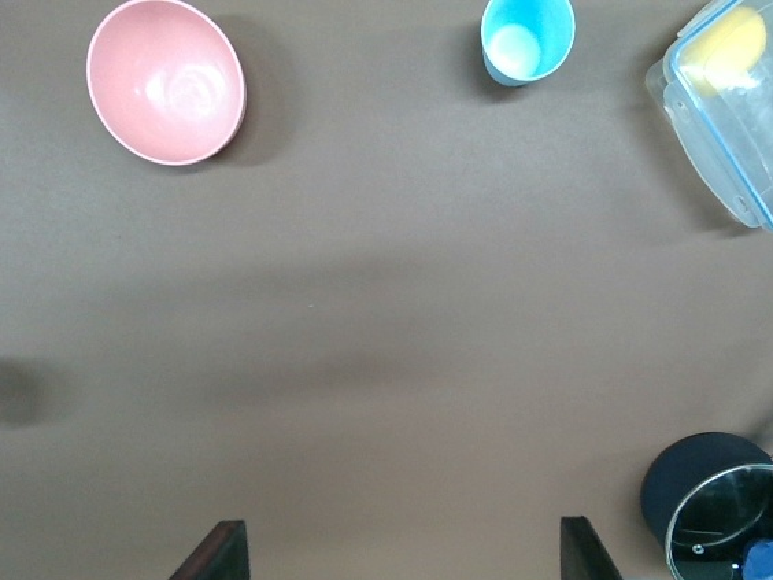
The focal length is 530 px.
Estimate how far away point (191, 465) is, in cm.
60.4
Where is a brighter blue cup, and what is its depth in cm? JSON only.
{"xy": [528, 34], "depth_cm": 49.7}
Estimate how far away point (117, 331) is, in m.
0.563
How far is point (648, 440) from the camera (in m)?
0.608
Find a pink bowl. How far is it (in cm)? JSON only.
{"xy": [166, 76], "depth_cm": 49.3}
